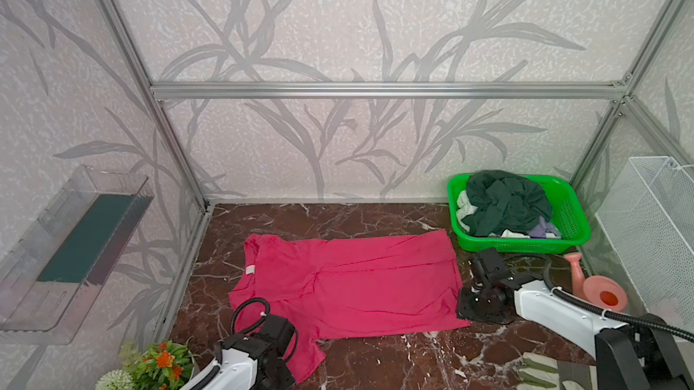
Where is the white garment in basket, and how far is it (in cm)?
(465, 208), 118.6 cm
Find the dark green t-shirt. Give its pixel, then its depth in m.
(504, 200), 1.065 m
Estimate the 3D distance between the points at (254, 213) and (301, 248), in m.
0.234
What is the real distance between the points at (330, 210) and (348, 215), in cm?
6.4
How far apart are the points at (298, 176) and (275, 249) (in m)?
0.253
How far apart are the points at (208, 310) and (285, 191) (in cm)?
45.6
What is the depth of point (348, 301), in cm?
100.7
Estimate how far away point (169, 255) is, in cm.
110.3
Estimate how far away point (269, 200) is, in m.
1.279
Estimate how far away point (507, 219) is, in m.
1.065
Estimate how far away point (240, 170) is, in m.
1.192
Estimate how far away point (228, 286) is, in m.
1.040
